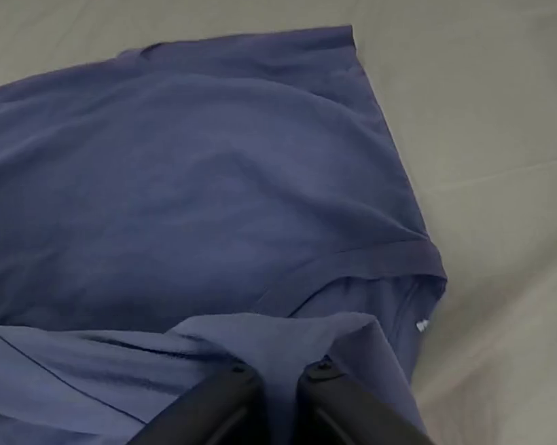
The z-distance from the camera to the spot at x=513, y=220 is 201 mm.
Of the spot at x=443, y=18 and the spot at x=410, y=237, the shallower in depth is the spot at x=410, y=237.
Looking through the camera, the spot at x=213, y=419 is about 76 mm away.
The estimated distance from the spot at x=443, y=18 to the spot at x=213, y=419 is 369 mm.
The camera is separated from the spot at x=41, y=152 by 263 mm.
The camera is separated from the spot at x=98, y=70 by 298 mm.
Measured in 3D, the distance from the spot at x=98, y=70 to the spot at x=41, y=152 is 91 mm.
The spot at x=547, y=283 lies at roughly 181 mm from the camera.
